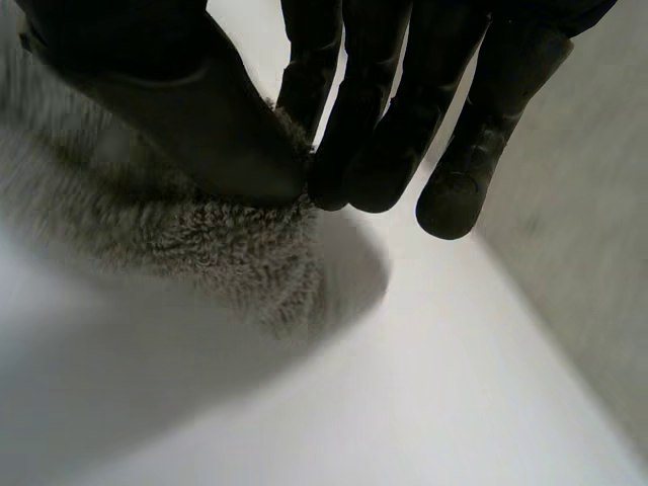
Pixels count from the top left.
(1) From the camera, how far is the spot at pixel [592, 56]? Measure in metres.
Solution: 0.504 m.
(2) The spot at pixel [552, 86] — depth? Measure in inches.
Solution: 21.0 in or so.
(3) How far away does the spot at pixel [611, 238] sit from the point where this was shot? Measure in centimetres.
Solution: It's roughly 51.1 cm from the lens.
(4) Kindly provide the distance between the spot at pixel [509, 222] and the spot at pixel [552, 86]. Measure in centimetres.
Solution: About 19.1 cm.
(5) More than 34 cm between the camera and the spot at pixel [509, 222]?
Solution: yes
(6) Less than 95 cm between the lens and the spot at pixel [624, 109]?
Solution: yes
